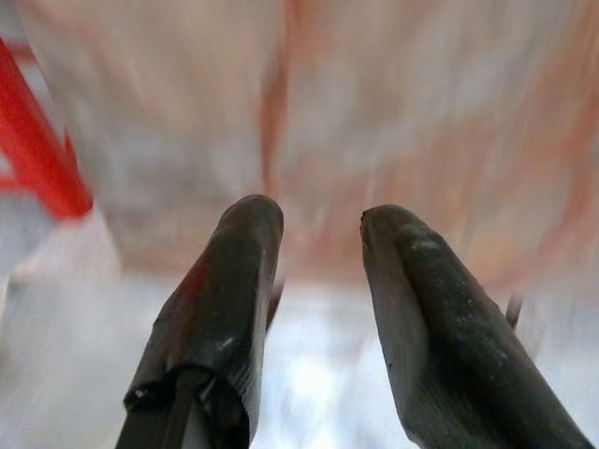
The spot at pixel (156, 200) — depth?
(1) 33 cm (2) 68 cm

(1) 33 cm

Using depth, how far is the spot at pixel (288, 352) from the spot at pixel (67, 121)?
(1) 28 cm (2) 57 cm

(2) 57 cm

How much distance separates the camera from the spot at pixel (224, 195)?
(1) 61 cm (2) 114 cm (3) 32 cm (4) 214 cm

(3) 32 cm

What distance is the spot at pixel (67, 121) from the camera at?
(1) 25 cm (2) 41 cm

(1) 25 cm

Say the depth of the spot at pixel (364, 346).
(1) 74 cm (2) 36 cm (3) 151 cm

(1) 74 cm

Work out how far the spot at pixel (288, 352) is from the camera's viewpoint.
(1) 71 cm (2) 754 cm (3) 343 cm (4) 156 cm

(1) 71 cm

please estimate depth for the spot at pixel (508, 102)
(1) 15 cm (2) 24 cm

(2) 24 cm

